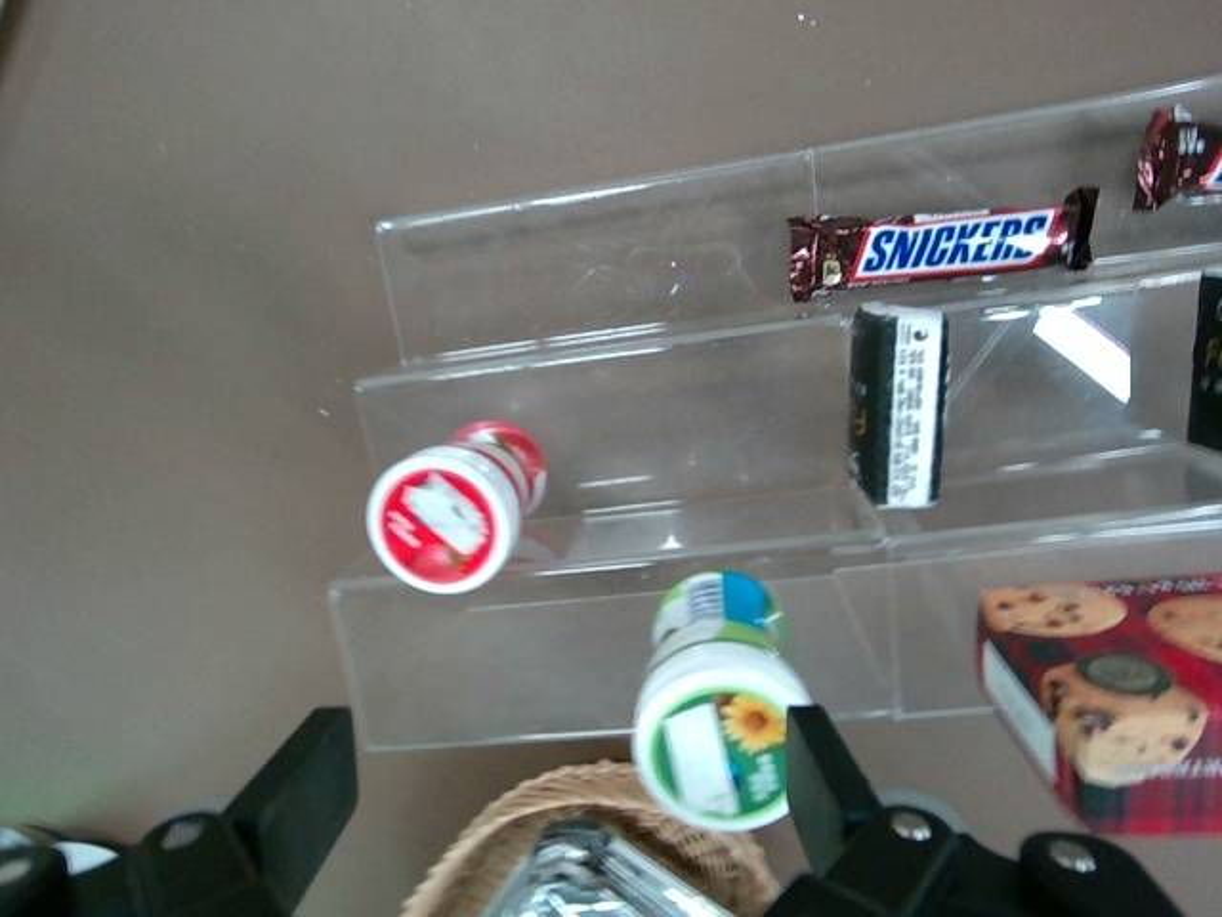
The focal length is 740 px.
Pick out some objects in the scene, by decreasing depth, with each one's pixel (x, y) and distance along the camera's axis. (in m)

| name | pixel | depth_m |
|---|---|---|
| woven wicker basket | [732, 870] | 0.462 |
| Snickers chocolate bar | [827, 253] | 0.364 |
| clear acrylic display rack | [686, 415] | 0.348 |
| Snickers chocolate bar | [1179, 155] | 0.333 |
| Snickers chocolate bar | [898, 358] | 0.271 |
| red cookie box | [1114, 690] | 0.211 |

